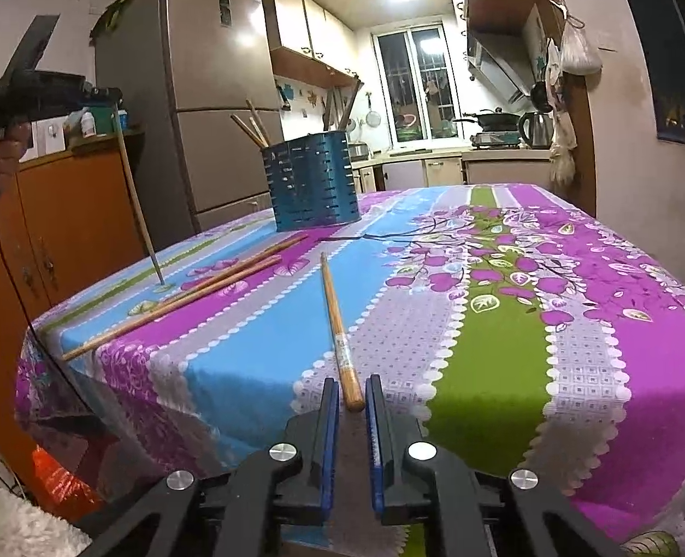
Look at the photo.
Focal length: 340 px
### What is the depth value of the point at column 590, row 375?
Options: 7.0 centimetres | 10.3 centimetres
10.3 centimetres

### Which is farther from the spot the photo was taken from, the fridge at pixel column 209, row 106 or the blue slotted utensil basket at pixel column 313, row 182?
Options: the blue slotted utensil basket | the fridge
the fridge

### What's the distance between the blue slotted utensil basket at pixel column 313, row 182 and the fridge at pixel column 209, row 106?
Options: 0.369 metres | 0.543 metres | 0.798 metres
0.798 metres

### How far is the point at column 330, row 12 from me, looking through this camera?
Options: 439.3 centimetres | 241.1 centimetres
241.1 centimetres

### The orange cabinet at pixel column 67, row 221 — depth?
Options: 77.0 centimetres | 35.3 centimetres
77.0 centimetres

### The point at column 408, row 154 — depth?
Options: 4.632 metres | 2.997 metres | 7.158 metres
2.997 metres

